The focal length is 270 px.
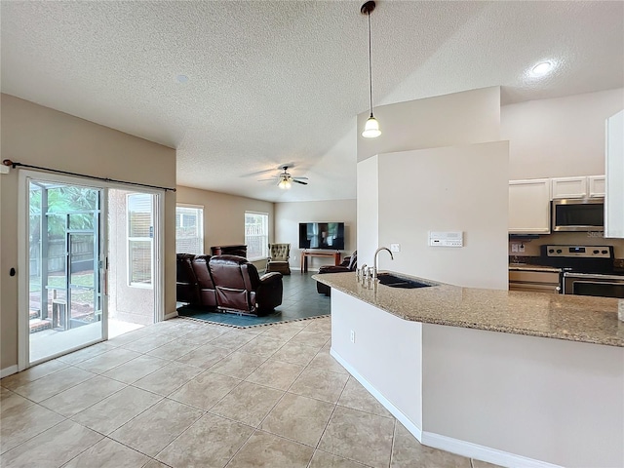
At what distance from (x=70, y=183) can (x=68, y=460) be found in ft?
8.98

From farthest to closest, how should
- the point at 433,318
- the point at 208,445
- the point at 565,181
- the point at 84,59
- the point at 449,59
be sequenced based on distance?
the point at 565,181
the point at 449,59
the point at 84,59
the point at 208,445
the point at 433,318

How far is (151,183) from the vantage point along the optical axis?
13.1 feet

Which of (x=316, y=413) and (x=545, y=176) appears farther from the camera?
(x=545, y=176)

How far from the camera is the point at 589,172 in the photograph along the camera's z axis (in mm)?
3375

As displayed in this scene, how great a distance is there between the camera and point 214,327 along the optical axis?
3.96 metres

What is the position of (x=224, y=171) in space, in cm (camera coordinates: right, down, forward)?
(-192, -138, 593)

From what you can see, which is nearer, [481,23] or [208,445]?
[208,445]

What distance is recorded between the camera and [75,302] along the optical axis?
11.2 ft

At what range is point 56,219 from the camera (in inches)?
126

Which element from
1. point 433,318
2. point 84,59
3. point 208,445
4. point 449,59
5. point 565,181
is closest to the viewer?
point 433,318

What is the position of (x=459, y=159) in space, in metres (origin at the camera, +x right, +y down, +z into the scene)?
(1.63, -0.82, 2.97)

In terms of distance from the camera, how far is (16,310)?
8.80 ft

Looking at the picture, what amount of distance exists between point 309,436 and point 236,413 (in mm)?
611

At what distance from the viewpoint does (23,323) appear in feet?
8.96

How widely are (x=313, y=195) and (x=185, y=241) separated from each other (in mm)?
4155

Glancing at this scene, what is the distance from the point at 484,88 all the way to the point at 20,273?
17.5 ft

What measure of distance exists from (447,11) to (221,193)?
6.85 meters

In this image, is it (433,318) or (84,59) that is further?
(84,59)

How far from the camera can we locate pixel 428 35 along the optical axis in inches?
96.9

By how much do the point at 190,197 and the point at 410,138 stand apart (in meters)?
5.58

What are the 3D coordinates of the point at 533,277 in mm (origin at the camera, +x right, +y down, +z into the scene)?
(2770, 542, 3367)

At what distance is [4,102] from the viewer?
2.54 m
